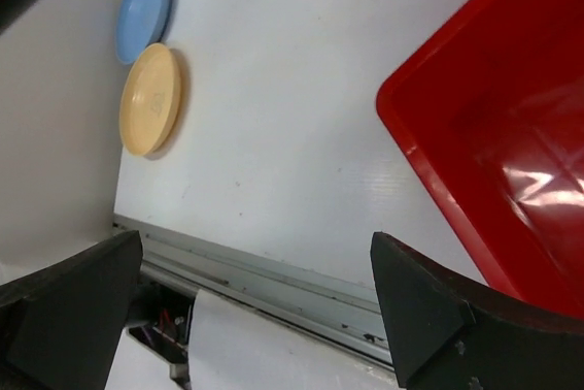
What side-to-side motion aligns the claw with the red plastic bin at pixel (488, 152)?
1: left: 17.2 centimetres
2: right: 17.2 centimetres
2
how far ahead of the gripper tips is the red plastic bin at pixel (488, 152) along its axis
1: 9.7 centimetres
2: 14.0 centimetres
2
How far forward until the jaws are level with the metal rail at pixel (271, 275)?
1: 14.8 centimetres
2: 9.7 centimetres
1
